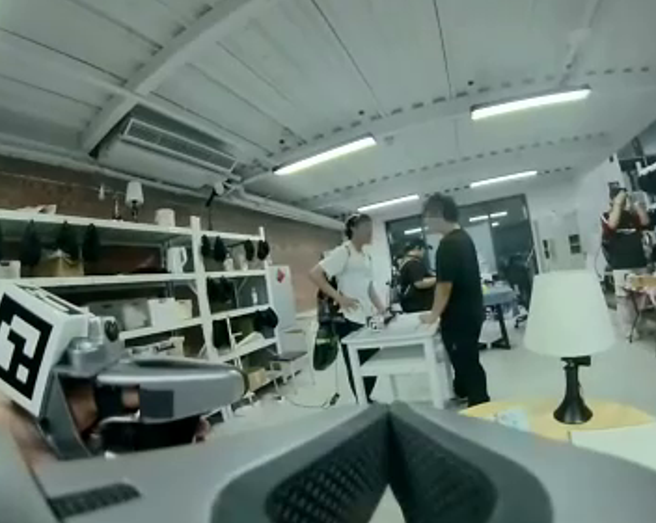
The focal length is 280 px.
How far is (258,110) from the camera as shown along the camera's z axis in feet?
8.860

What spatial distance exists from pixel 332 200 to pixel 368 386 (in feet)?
13.064

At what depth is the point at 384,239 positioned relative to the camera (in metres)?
5.223

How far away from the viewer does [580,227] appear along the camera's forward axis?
425.3 centimetres

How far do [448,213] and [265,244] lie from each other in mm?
2403

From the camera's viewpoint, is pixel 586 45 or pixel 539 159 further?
pixel 539 159

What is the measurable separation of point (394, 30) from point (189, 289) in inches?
121.02

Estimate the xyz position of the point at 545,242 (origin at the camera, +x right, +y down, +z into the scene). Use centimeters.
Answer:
(432.7, -39.9, 458.7)

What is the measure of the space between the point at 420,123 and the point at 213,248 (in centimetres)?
258.6

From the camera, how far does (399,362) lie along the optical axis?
1722mm

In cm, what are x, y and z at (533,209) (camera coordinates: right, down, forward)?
(399.4, -106.9, 453.4)

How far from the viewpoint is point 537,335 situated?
503 millimetres

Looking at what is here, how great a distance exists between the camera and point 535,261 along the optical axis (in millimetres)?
4699

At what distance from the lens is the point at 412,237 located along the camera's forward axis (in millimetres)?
4969

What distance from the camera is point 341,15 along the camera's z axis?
1635 mm

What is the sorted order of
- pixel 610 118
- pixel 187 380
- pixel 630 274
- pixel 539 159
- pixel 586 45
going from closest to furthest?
pixel 187 380
pixel 586 45
pixel 630 274
pixel 610 118
pixel 539 159

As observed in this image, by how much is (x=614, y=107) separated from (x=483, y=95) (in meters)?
2.197

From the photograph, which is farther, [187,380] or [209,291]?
[209,291]

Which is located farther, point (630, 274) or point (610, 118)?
point (610, 118)

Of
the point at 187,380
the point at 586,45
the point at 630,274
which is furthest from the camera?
the point at 630,274

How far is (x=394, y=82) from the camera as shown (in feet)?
7.875

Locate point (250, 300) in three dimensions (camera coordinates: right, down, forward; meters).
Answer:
(-1.001, 0.497, 3.640)

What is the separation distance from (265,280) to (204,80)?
7.549 feet
